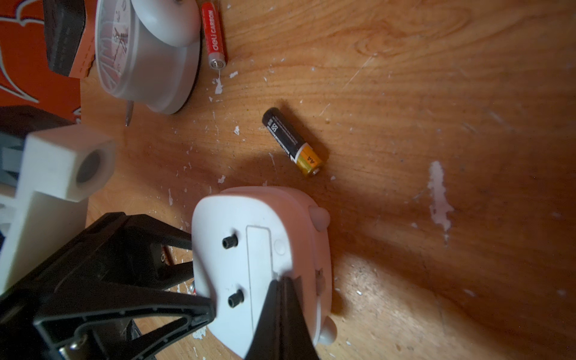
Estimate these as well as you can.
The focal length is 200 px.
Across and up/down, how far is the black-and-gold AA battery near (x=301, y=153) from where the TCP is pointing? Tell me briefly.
Slide 1.0 cm right and 4.7 cm up.
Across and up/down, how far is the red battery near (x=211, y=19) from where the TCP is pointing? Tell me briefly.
Slide 5.9 cm left and 12.1 cm up.
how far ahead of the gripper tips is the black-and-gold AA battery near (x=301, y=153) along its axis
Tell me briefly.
Approx. 4.7 cm.
